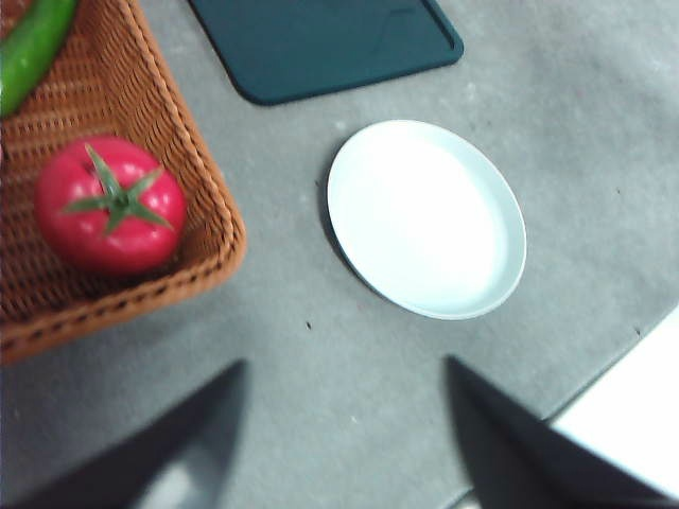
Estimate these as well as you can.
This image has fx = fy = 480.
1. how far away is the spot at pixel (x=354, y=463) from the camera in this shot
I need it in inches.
13
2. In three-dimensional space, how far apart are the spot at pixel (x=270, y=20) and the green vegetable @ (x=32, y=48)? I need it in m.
0.21
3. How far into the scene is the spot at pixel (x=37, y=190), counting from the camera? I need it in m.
0.26
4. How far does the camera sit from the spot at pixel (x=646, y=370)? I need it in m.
0.45
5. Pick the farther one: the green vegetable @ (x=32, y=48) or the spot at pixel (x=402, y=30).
spot at pixel (x=402, y=30)
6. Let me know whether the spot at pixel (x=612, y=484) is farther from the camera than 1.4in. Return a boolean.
true
